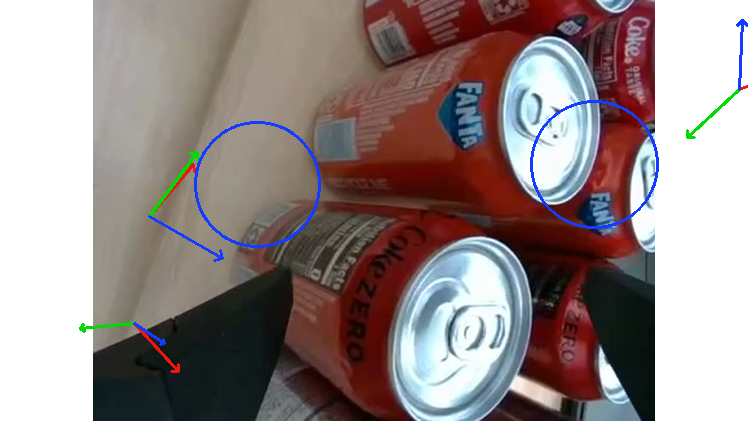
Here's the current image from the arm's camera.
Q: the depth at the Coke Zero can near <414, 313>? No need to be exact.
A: The camera sees the Coke Zero can near <414, 313> at a depth of 11 cm.
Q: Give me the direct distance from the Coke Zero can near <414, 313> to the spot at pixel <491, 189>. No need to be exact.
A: Taking depth into account, the Coke Zero can near <414, 313> and the spot at pixel <491, 189> are 5 cm apart.
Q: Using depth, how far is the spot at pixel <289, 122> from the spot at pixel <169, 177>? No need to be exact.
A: The estimated distance from the spot at pixel <169, 177> to the spot at pixel <289, 122> is 7 cm.
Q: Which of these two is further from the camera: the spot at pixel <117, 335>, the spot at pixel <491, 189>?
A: Comparing how far the spot at pixel <117, 335> and the spot at pixel <491, 189> are from the camera, the farther is the spot at pixel <117, 335>.
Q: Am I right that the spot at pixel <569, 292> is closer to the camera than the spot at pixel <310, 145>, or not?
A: yes
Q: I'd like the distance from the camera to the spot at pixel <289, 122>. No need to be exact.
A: Measured from the camera, the spot at pixel <289, 122> is 21 cm away.
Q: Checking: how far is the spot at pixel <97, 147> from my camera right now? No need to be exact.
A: From the lens, the spot at pixel <97, 147> is about 20 cm away.
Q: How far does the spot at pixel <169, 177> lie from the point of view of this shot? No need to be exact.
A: The camera sees the spot at pixel <169, 177> at a depth of 22 cm.
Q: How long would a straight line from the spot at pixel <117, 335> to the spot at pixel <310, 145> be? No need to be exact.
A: The actual distance between the spot at pixel <117, 335> and the spot at pixel <310, 145> is close to 13 cm.
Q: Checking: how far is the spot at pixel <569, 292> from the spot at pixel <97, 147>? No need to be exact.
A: Going straight from the spot at pixel <569, 292> to the spot at pixel <97, 147> covers 23 cm.
